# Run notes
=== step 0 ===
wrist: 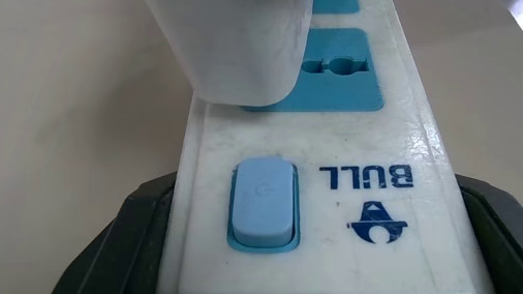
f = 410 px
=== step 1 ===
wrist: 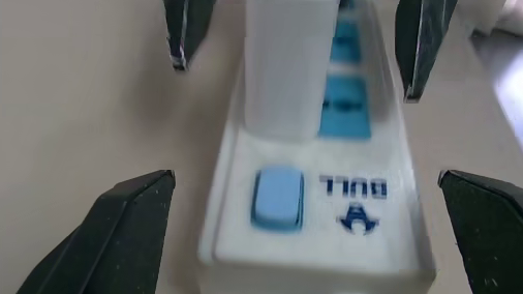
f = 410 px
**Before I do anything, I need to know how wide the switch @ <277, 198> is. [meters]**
The switch @ <277, 198>: about 0.012 meters.

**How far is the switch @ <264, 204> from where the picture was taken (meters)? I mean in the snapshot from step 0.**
Roughly 0.074 meters from the viewpoint.

